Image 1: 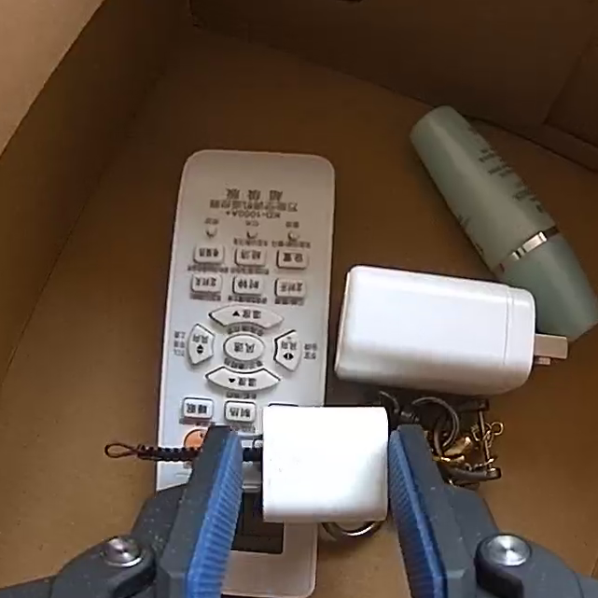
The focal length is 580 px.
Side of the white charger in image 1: right.
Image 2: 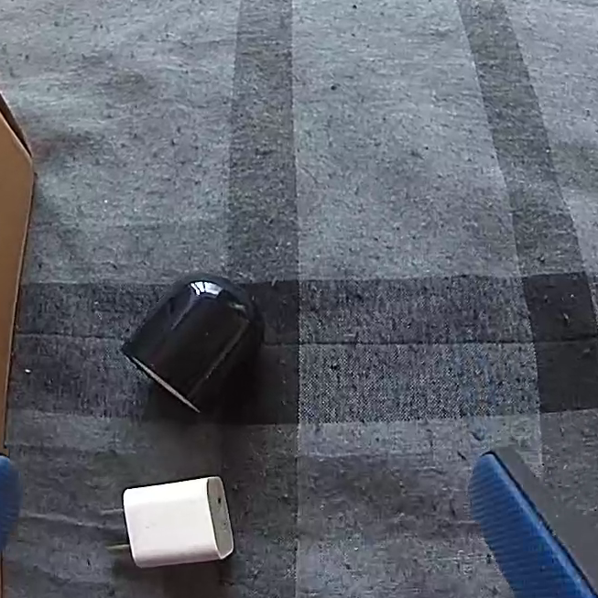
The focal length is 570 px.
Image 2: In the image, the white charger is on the left.
